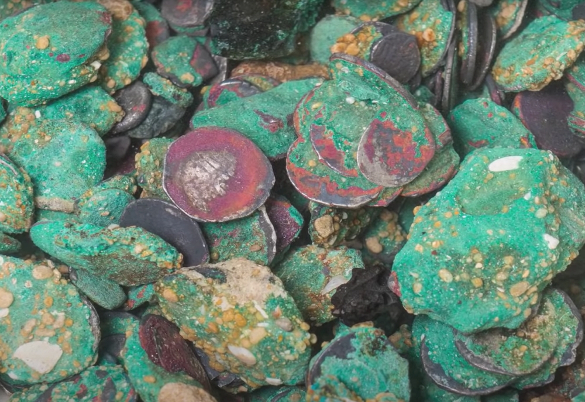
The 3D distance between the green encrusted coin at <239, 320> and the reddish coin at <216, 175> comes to 3 centimeters.
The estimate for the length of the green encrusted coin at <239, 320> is 3 centimeters.
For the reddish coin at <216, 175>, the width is 2 centimeters.
